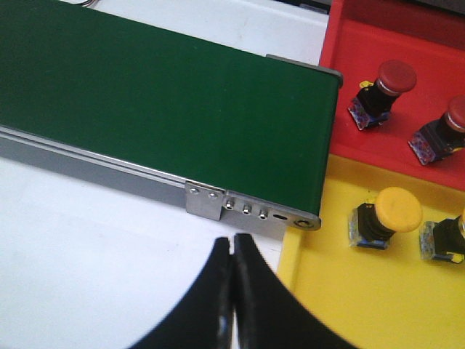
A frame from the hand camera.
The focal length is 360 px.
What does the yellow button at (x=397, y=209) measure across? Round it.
About 4 cm across.
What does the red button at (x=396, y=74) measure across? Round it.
About 4 cm across.
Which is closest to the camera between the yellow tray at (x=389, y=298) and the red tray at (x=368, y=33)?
The yellow tray, I think.
